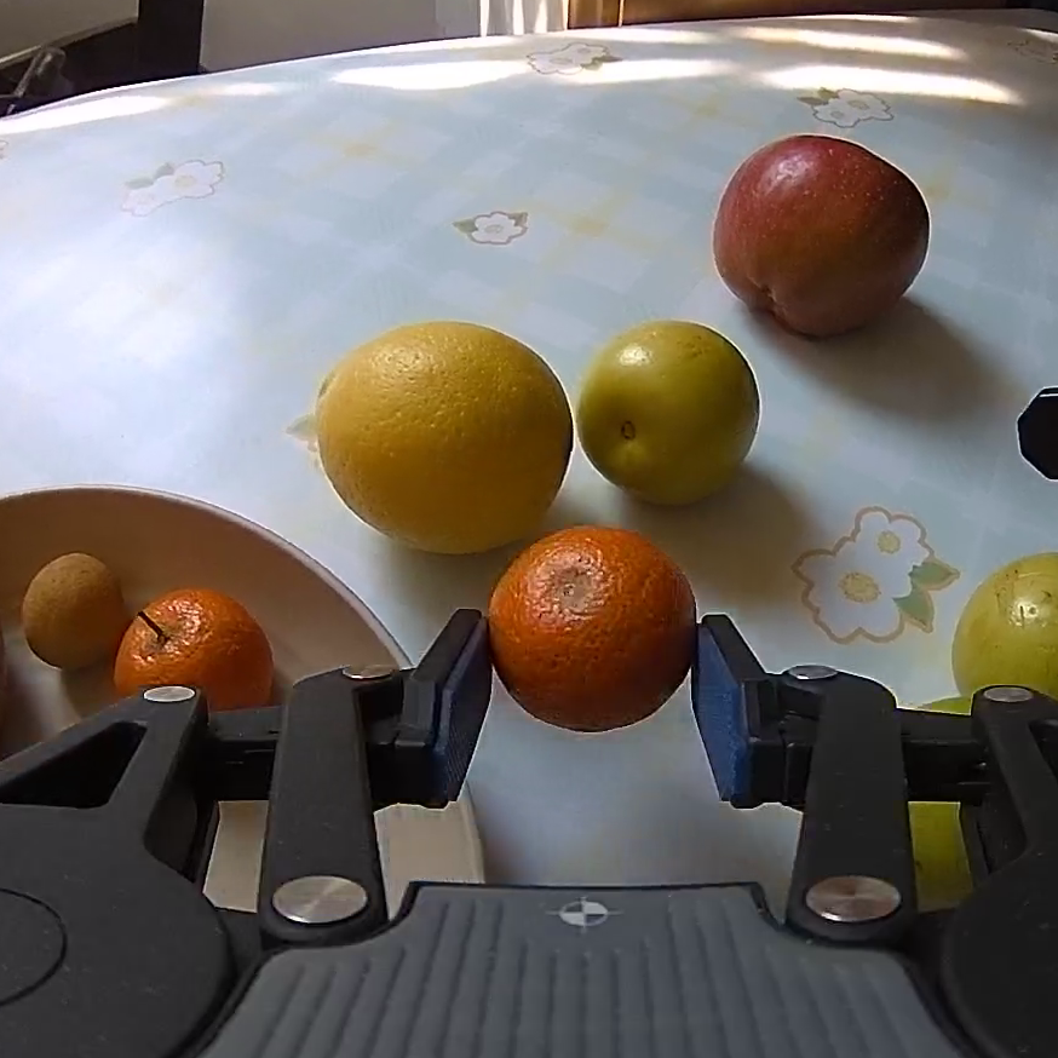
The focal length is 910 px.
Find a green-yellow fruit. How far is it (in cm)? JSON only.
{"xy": [667, 412], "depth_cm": 21.6}
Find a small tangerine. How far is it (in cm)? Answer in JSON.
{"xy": [591, 627], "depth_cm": 14.2}
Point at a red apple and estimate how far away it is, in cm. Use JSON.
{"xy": [820, 236], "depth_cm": 25.7}
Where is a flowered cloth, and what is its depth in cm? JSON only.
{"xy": [120, 279], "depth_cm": 29.5}
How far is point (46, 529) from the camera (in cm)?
19.5
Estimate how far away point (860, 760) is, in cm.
8.3
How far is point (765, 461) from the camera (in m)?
0.254
